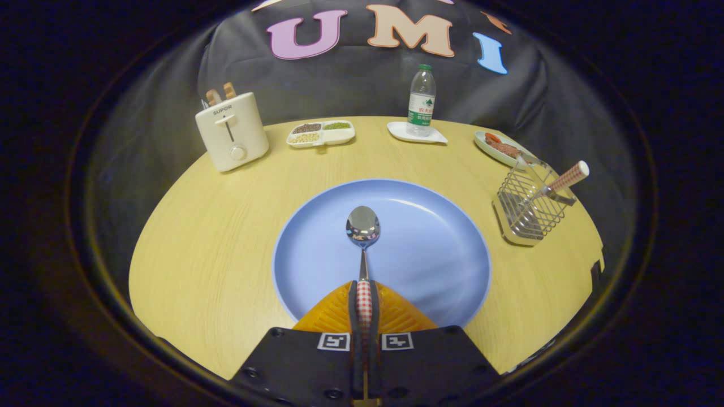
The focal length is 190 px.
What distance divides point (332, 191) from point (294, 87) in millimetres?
630

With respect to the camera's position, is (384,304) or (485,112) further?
(485,112)

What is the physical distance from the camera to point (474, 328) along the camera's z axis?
115mm

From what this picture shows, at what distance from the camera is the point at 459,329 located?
0.061 m

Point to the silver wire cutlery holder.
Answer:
(529,209)

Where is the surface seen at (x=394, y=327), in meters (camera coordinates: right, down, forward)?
(0.015, 0.069, 0.078)

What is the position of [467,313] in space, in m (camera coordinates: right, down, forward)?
(0.082, 0.094, 0.110)

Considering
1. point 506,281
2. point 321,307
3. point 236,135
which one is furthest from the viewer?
point 236,135

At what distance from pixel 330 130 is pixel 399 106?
1.286 ft

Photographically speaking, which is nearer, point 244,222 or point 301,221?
point 301,221

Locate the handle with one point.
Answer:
(568,177)

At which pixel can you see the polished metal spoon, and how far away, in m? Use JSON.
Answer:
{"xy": [362, 226], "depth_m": 0.190}

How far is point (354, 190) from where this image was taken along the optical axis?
8.78 inches

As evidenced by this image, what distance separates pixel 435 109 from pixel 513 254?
0.697 metres

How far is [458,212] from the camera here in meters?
0.187

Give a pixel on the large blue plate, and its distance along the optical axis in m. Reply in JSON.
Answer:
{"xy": [430, 249], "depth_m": 0.177}

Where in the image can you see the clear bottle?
(421,102)

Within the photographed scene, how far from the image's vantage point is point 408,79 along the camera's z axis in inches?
20.02

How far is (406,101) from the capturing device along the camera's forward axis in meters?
0.583

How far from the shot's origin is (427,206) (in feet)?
0.695

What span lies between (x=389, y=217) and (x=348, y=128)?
312mm

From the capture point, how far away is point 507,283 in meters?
0.147

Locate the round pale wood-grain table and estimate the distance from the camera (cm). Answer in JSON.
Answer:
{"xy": [215, 237], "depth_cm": 18.6}
